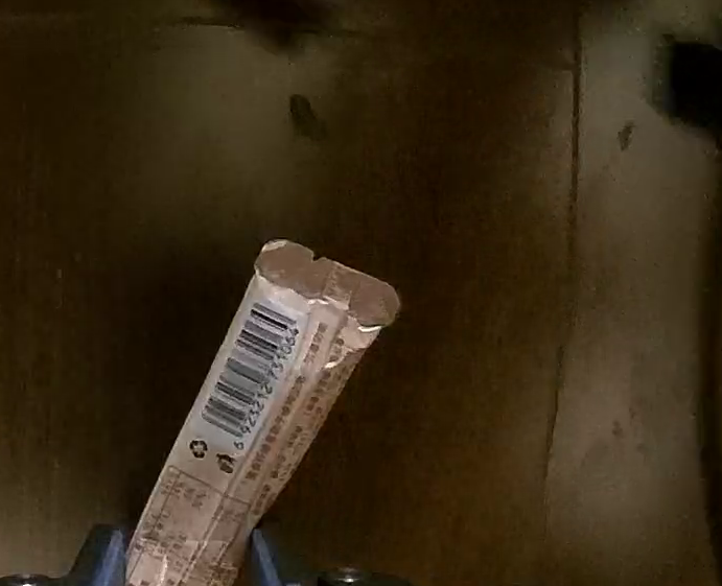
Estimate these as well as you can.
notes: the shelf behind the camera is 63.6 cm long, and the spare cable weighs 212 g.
Say how far the barcode at (270, 366) is from the point at (672, 285).
around 10.7 cm
How far back from the lens is the point at (717, 76)?
around 18.0 cm
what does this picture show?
a gripper holding a pale printed packet in front of a dim brown surface.
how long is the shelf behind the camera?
the shelf is 63.6 cm long.
Tell me the distance between the camera and the barcode at (270, 366).
around 12.5 cm
How much distance separates the camera from the point at (523, 115)?
around 17.2 cm
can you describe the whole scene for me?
a long, pale pinkish packet with a barcode and small printed text sticks up at a slant from between two bluish gripper jaws at the bottom. behind it is a dim, blurry brown surface with a dark line running down the right side. there are some dark, out-of-focus shapes near the top and the upper right corner.
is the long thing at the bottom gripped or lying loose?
gripped between the jaws
